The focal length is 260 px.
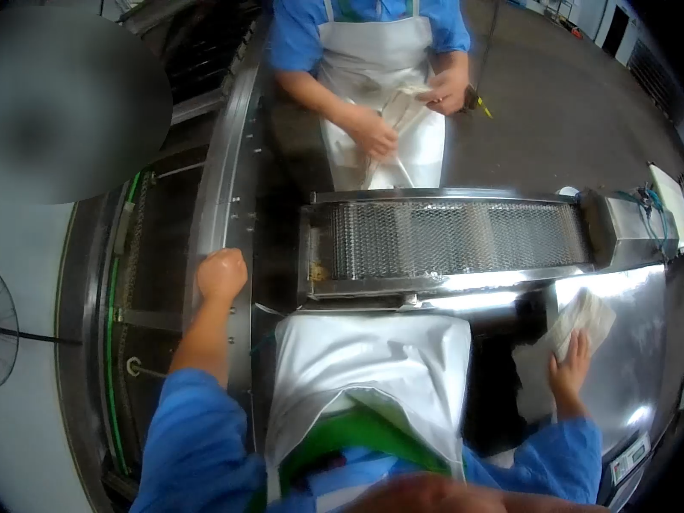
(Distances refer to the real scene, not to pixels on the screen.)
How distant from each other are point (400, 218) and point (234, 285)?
34.0 centimetres

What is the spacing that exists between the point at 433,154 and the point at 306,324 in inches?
22.11

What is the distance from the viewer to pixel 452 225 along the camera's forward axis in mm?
496

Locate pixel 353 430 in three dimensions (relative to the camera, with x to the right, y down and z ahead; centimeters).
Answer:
(2.0, 23.0, 29.3)

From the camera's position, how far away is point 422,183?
67.0 cm

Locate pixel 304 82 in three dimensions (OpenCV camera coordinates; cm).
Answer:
(-7.7, -40.4, 50.8)

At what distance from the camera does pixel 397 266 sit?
0.48m

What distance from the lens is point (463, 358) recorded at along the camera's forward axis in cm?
53.4

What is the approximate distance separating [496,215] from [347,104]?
1.290 ft

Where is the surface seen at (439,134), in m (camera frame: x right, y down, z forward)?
(0.282, -0.341, 0.647)

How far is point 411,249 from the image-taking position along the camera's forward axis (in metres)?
0.49

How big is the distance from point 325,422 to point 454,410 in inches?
11.93

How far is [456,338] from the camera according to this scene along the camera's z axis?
55.8cm

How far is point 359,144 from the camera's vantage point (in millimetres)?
539

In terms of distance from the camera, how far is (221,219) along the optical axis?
1.598 feet

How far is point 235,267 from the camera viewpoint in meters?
0.43

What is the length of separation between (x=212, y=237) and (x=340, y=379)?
1.272 feet

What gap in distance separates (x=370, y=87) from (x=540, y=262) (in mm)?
572
